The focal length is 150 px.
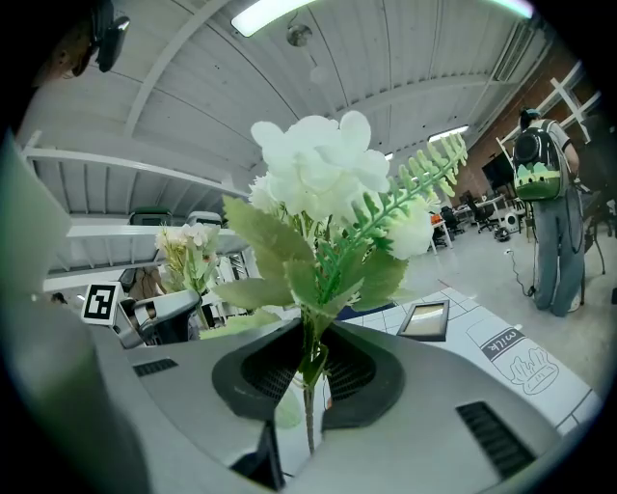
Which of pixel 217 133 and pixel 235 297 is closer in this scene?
pixel 235 297

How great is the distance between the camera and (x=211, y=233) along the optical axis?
27.1cm

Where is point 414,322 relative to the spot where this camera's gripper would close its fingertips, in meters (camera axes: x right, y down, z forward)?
(0.276, 0.144, 0.203)

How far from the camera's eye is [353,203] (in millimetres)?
96

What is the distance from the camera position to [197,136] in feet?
4.202

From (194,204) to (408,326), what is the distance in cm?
168.9

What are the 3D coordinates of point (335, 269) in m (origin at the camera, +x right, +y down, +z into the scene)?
(0.017, 0.015, 0.099)

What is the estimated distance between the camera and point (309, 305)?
0.093 m

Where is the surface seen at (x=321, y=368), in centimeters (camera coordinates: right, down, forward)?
(0.8, 9.3, 9.3)

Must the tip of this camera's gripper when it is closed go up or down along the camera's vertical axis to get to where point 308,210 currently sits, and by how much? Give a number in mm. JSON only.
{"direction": "up", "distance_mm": 79}

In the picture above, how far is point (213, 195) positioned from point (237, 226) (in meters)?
1.399

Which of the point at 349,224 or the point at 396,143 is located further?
the point at 396,143

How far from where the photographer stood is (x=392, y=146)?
278.6cm

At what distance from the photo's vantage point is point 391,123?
6.671ft

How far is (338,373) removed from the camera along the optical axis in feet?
0.259

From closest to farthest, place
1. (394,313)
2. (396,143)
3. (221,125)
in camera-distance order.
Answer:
(394,313) → (221,125) → (396,143)

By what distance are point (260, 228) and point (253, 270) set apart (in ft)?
6.038

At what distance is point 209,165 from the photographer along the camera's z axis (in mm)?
1767

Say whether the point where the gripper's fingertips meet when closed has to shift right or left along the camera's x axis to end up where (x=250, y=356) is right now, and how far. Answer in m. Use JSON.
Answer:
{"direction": "left", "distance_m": 0.021}

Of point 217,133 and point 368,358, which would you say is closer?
point 368,358

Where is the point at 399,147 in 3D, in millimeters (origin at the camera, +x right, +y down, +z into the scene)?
(2179, -2484, 2851)

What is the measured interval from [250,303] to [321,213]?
0.279ft

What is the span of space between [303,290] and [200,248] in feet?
0.860

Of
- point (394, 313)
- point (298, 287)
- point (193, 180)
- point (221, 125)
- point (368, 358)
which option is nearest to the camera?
point (368, 358)

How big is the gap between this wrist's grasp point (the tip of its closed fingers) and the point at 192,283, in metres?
0.237

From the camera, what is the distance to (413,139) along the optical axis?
259.2cm

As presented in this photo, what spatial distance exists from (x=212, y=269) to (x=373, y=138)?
136.73 inches
